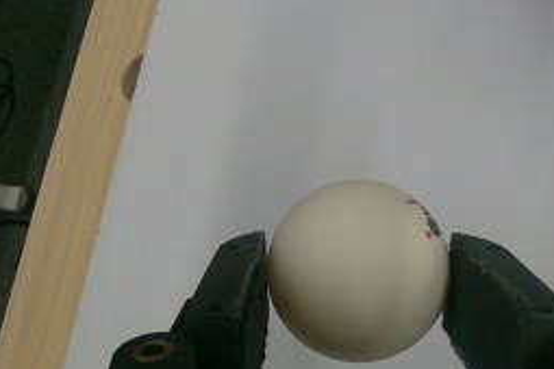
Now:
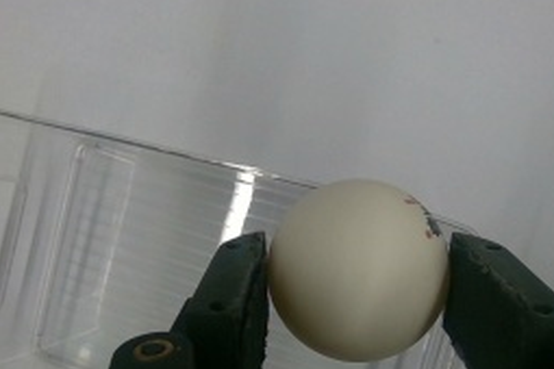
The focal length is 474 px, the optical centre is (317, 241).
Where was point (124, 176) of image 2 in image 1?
out of view
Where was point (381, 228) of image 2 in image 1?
moved
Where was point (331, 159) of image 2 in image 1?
out of view
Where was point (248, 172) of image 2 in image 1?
out of view
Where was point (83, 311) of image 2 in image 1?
out of view
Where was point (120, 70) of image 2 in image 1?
out of view
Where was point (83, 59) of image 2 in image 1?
out of view
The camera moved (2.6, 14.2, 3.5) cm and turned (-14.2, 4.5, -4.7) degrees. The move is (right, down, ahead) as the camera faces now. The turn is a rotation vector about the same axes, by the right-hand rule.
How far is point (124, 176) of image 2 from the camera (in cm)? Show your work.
Same point in image 1: out of view, so can't triangulate
Estimated depth ≈ 31.3 cm
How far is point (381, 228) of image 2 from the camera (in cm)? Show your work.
Same point in image 1: it moved, so can't triangulate
Estimated depth ≈ 8.3 cm
